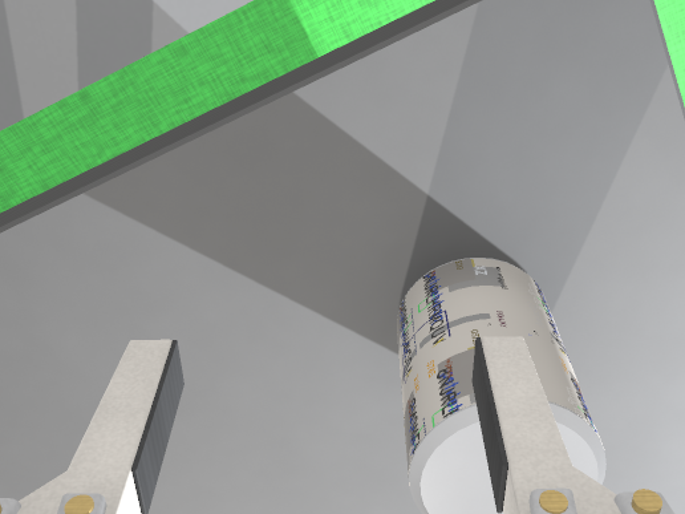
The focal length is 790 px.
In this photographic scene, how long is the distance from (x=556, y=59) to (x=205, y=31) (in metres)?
0.723

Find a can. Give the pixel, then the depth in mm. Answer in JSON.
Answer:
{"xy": [446, 389], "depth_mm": 293}

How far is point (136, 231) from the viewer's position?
0.366 metres

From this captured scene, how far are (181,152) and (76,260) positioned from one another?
0.078 m

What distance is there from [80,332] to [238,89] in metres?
0.661

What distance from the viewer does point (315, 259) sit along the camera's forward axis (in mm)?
371

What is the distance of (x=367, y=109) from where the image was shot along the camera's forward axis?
33.5 cm

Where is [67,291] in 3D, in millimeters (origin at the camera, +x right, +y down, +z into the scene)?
(-132, 17, 382)

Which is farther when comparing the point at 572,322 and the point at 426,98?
the point at 572,322

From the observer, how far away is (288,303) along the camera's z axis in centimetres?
38.4

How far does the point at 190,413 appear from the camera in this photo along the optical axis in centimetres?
41.8

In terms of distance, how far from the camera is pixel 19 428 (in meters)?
0.425

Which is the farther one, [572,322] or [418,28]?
[572,322]

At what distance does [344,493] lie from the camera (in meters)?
0.446

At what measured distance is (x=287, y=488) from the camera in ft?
1.457

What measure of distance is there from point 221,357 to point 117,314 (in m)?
0.055

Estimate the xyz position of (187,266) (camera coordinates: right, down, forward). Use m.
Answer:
(-0.073, 0.004, 0.374)
